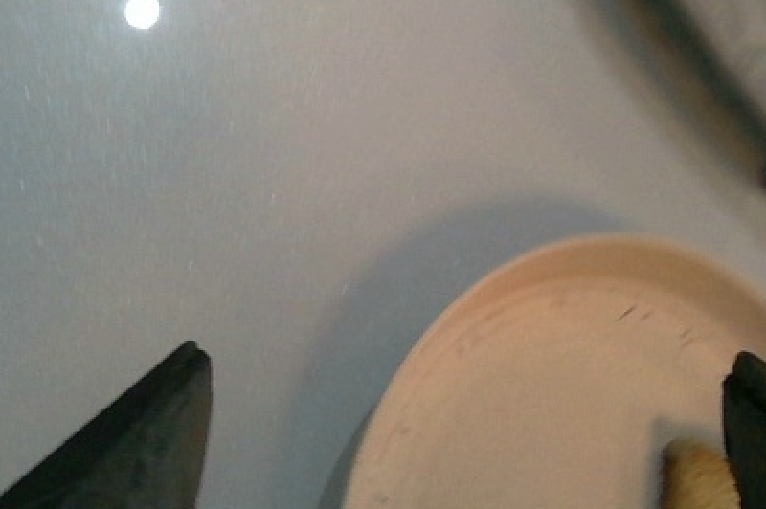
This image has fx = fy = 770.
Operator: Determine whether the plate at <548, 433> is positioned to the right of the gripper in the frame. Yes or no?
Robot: yes
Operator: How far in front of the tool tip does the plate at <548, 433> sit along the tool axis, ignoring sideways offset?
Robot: 11.4 cm
